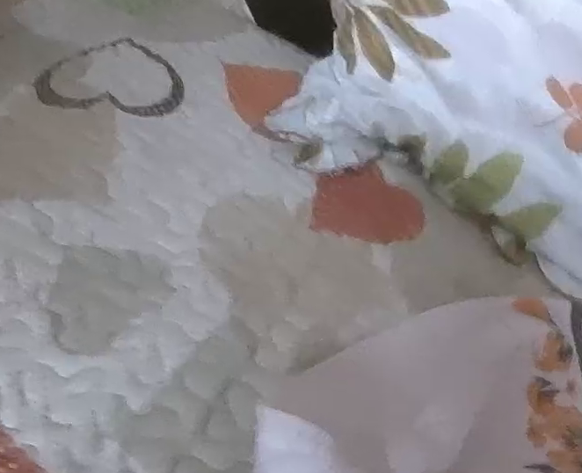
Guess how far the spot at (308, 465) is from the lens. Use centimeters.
20.3 cm.

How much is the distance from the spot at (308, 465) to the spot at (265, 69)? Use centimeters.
34.8 cm.

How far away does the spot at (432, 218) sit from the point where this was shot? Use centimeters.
38.7 cm.

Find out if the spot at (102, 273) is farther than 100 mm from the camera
Yes.

